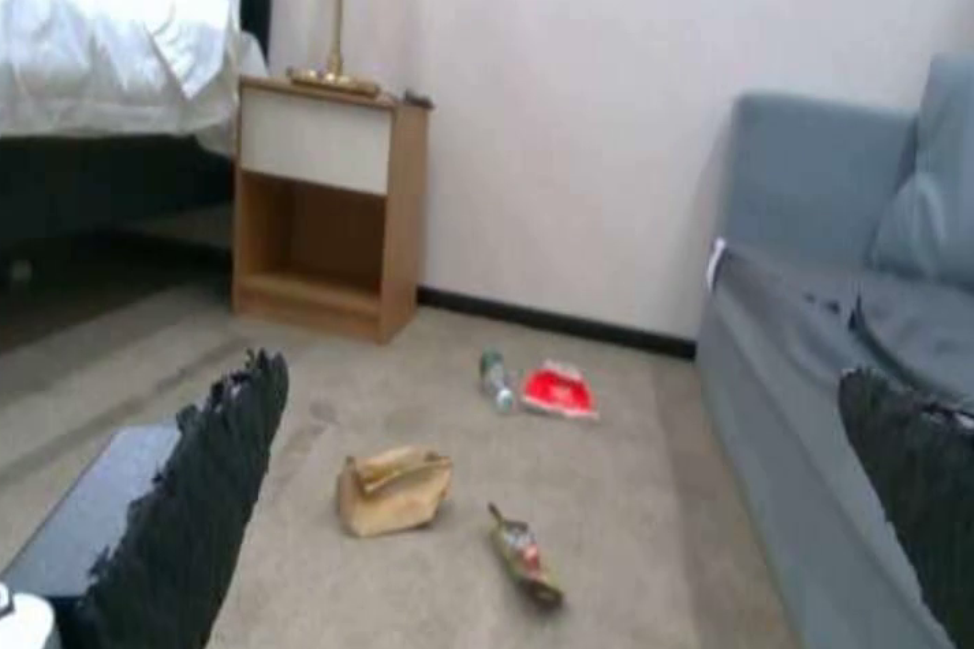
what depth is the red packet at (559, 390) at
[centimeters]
143 centimeters
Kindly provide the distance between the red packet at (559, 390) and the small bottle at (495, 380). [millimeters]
139 millimeters
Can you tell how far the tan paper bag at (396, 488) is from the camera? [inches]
38 inches
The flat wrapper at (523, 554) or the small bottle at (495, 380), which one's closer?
The flat wrapper
